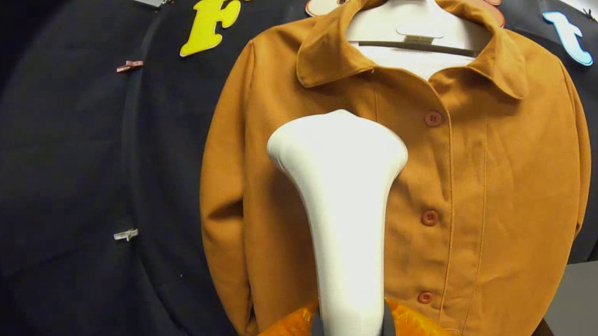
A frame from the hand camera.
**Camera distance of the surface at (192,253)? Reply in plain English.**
Looking through the camera, the surface at (192,253) is about 76.3 centimeters away.

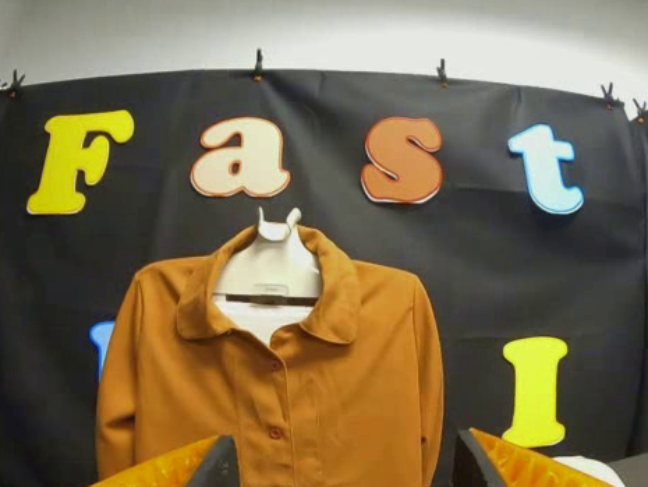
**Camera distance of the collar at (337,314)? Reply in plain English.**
Looking through the camera, the collar at (337,314) is about 53.8 centimeters away.

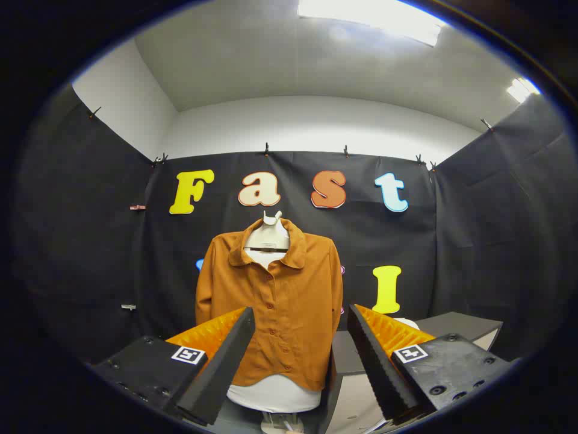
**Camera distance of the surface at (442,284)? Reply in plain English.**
Looking through the camera, the surface at (442,284) is about 80.9 centimeters away.

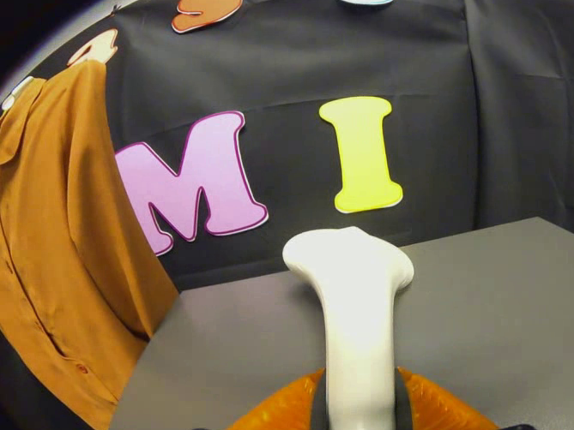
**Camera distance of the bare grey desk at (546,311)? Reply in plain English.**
Looking through the camera, the bare grey desk at (546,311) is about 13.5 centimeters away.

